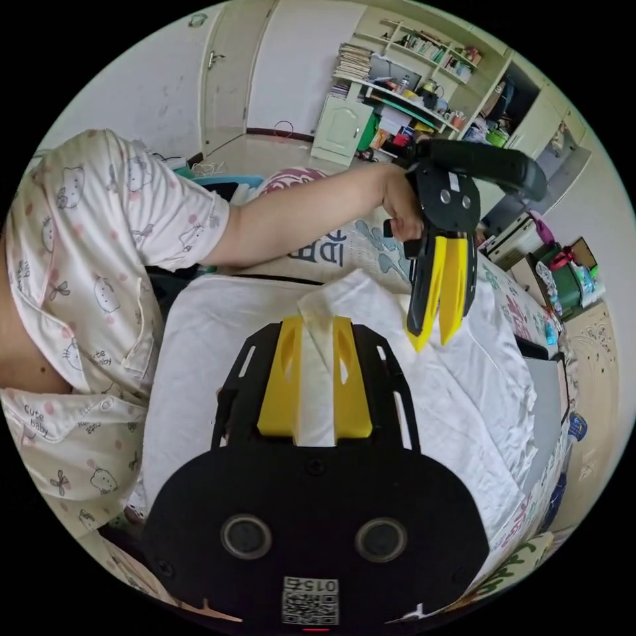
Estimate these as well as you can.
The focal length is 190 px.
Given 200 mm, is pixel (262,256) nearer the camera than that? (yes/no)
no

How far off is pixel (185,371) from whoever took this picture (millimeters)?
roughly 169 mm

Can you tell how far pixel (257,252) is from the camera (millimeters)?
roughly 237 mm

